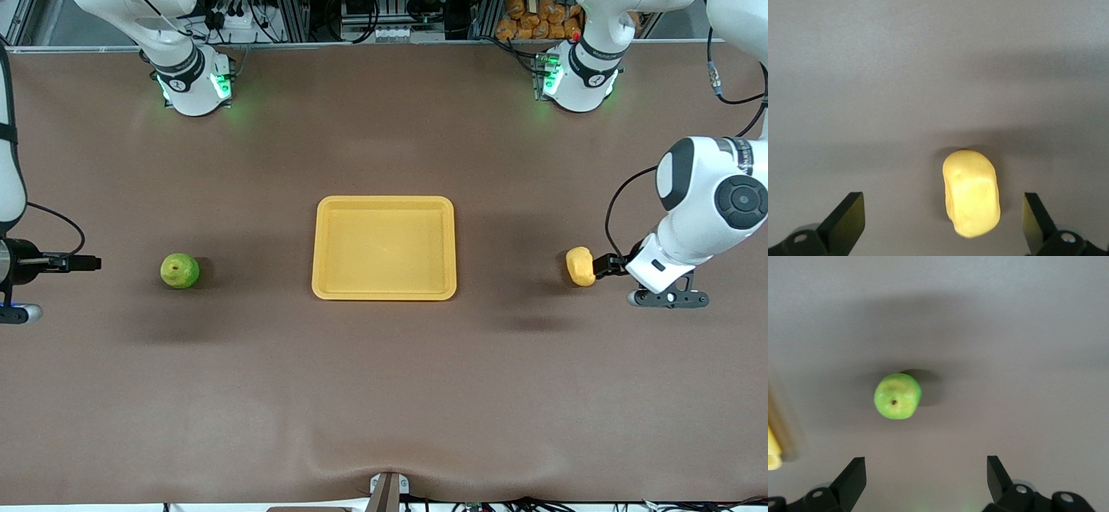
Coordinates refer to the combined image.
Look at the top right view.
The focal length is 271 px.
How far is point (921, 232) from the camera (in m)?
0.301
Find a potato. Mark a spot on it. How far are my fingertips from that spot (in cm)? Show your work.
Where the fingertips would meet: pixel (943, 210), depth: about 16.4 cm
Potato: pixel (972, 194), depth: about 23.0 cm
Forward = object depth - fingertip depth = 23.0 - 16.4 = 6.6 cm
Right of the fingertips: about 2.0 cm
Down from the fingertips: about 1.1 cm
Distance = sqrt(forward^2 + right^2 + down^2) = sqrt(6.6^2 + 2.0^2 + 1.1^2) = 7.0 cm
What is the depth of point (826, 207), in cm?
29.8
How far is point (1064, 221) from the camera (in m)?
0.295
